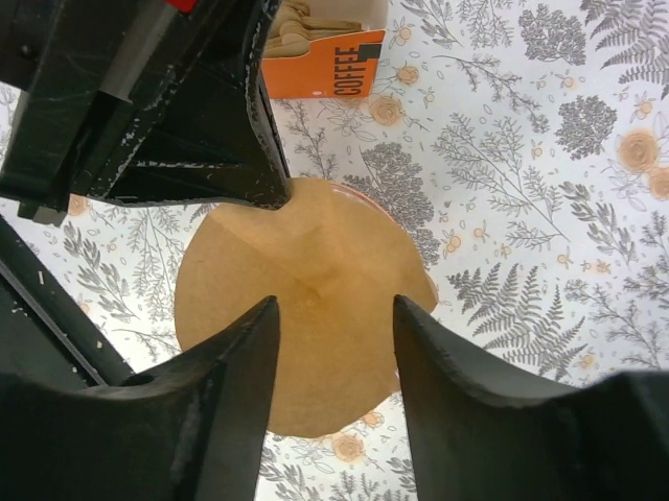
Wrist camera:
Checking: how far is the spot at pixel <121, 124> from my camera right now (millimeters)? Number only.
102
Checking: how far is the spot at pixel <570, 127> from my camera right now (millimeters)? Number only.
393
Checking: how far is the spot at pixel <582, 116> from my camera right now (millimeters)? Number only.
393
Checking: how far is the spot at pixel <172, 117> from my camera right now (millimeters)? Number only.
119
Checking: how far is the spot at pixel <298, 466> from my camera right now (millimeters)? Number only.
409
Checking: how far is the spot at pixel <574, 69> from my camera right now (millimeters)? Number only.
390
